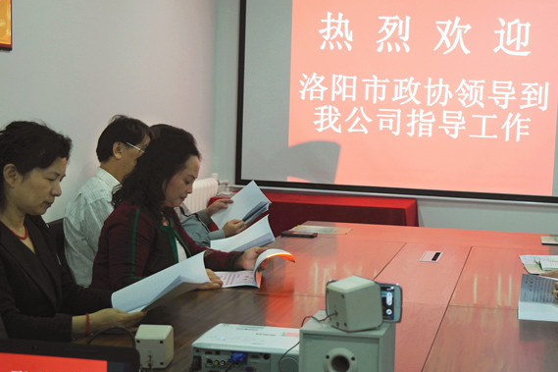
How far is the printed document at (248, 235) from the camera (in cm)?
388.0
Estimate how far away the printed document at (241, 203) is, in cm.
440.0
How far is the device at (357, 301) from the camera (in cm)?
188.6
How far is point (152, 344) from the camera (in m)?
2.317
